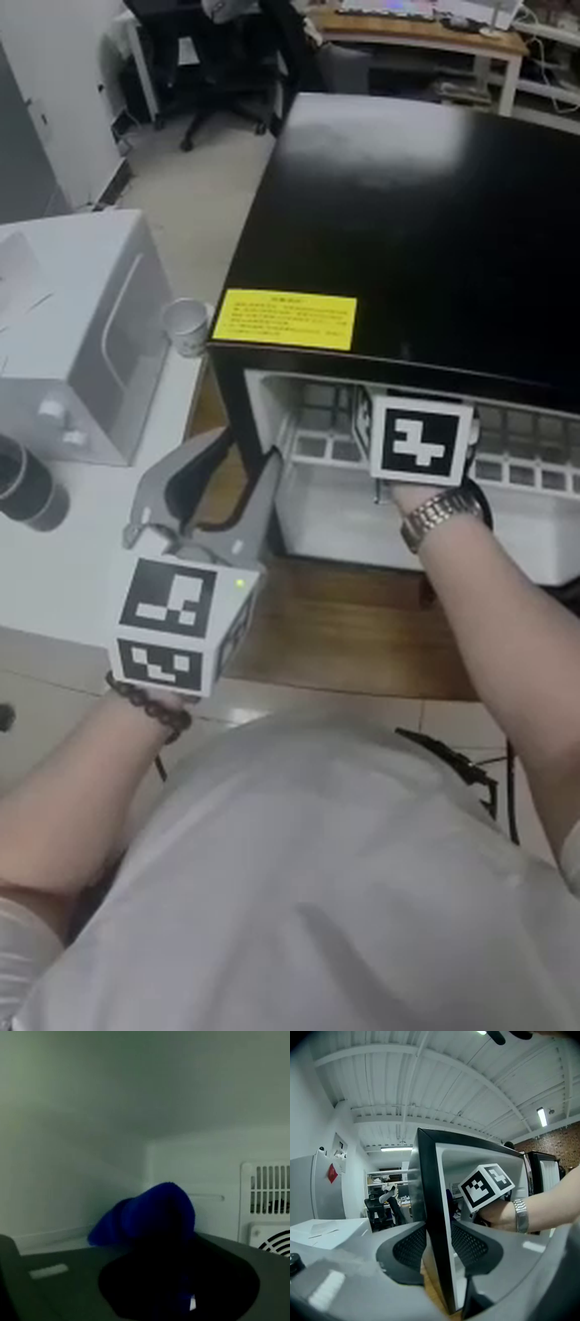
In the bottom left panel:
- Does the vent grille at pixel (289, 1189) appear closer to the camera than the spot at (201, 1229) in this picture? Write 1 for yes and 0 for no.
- 1
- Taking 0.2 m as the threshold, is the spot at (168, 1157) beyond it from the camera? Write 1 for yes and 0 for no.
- 0
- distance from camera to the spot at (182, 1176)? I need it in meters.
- 0.134 m
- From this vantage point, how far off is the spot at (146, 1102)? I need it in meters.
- 0.084 m
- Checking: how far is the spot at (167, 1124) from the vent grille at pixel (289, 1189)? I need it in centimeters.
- 13.3 cm
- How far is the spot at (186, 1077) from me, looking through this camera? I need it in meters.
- 0.055 m
